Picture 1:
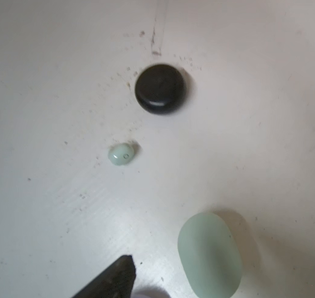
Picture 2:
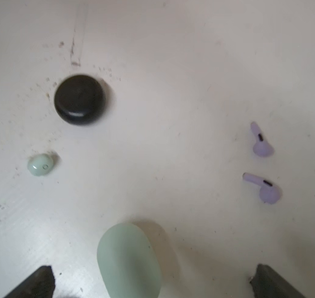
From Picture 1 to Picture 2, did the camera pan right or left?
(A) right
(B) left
(A) right
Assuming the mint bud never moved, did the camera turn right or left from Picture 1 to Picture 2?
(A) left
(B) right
(B) right
